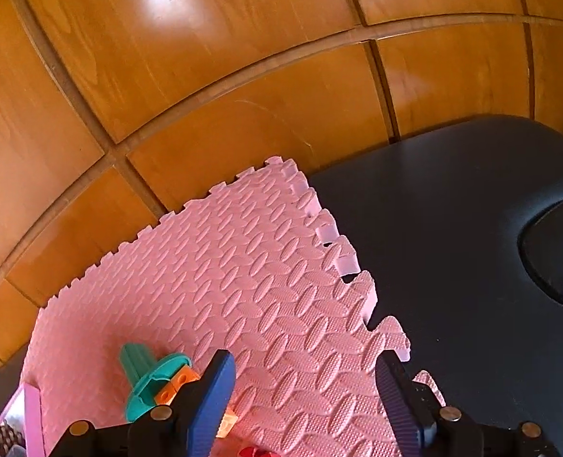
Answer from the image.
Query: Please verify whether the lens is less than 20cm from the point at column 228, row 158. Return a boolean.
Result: False
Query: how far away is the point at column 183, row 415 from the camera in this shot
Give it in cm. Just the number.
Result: 7
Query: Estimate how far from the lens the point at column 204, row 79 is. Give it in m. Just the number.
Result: 0.35
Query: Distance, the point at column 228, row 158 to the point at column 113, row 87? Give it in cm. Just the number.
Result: 20
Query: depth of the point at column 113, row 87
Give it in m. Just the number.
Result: 0.32
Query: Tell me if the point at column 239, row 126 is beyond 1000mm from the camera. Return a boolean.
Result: False
